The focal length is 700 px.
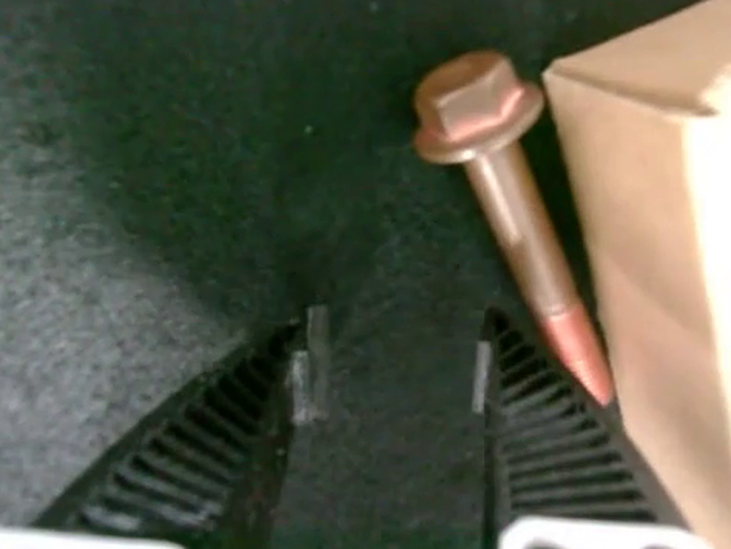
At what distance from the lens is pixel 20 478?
0.127 meters

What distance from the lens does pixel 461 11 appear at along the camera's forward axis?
0.112 m

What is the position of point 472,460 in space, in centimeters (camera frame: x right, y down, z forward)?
(2.2, 3.9, 14.9)

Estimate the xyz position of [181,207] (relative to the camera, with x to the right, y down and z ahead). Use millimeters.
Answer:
(-30, -11, 114)

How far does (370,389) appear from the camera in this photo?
0.136 m

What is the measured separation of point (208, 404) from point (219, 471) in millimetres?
11

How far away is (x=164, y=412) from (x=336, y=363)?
0.043 meters

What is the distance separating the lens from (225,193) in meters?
0.115

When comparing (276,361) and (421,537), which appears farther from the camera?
(421,537)

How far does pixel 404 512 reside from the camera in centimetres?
15.0

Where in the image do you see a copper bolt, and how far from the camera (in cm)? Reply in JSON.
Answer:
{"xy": [501, 187], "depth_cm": 11.9}

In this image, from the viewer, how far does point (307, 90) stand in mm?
111

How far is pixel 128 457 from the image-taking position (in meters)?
0.089

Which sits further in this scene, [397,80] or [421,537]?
[421,537]

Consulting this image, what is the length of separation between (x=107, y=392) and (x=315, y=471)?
4.3cm

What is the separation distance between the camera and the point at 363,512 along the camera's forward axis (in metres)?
0.148

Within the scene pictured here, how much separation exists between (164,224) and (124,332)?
21 mm

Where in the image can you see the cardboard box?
(725, 266)

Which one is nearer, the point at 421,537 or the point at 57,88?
the point at 57,88
